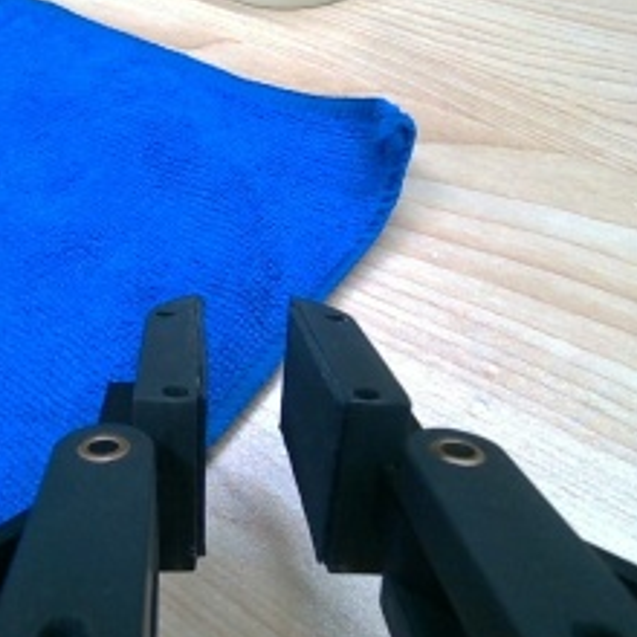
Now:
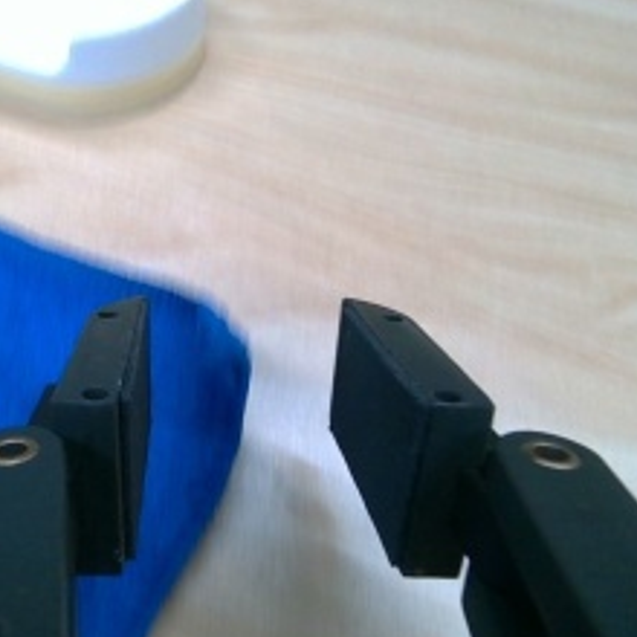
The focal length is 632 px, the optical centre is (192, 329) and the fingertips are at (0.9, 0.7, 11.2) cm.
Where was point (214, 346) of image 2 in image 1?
[388, 121]
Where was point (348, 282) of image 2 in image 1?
[489, 126]
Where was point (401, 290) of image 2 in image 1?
[533, 133]
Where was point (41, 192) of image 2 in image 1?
[240, 52]
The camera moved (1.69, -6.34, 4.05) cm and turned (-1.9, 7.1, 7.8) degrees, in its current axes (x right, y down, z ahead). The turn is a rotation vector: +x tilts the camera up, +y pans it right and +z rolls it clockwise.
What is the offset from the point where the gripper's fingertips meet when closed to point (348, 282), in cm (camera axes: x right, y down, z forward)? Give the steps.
Match in image 1: (489, 126)
Lens distortion: small
With the camera's turn undone = (489, 126) rotated by (1.9, -7.1, -7.8) degrees = (371, 80)
Disparity in y = 80 - 282 = -202 px
Pixels from centre = 80 - 329 = -249 px
Depth = (focal length * move down - pixels from centre * move ahead) / disparity = (632 * (-6.34) - (-249) * 4.05) / (-202) = (-4006.88 - (-1008.45)) / (-202) = -2998.43 / (-202) = 14.8 cm
Right of the camera = (x - centre x) * depth / focal length = (348 - 192) * 14.8 / 632 = 3.7 cm
Down from the camera = (y - centre y) * depth / focal length = (282 - 329) * 14.8 / 632 = -1.1 cm
Offset = (right, down, depth) - fingertips = (3.7, -1.1, 14.8) - (0.9, 0.7, 11.2) = (2.8, -1.8, 3.6) cm
Would closing now pinch that exact spot? no
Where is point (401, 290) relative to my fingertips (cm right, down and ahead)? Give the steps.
Match in image 1: (533, 133)
Lens distortion: small
With the camera's turn undone = (533, 133) rotated by (1.9, -7.1, -7.8) degrees = (412, 83)
Disparity in y = 83 - 290 = -207 px
Pixels from centre = 83 - 329 = -246 px
Depth = (focal length * move down - pixels from centre * move ahead) / disparity = (632 * (-6.34) - (-246) * 4.05) / (-207) = (-4006.88 - (-996.3)) / (-207) = -3010.58 / (-207) = 14.5 cm
Right of the camera = (x - centre x) * depth / focal length = (401 - 192) * 14.5 / 632 = 4.8 cm
Down from the camera = (y - centre y) * depth / focal length = (290 - 329) * 14.5 / 632 = -0.9 cm
Offset = (right, down, depth) - fingertips = (4.8, -0.9, 14.5) - (0.9, 0.7, 11.2) = (3.9, -1.6, 3.3) cm
Would closing now pinch that exact spot? no
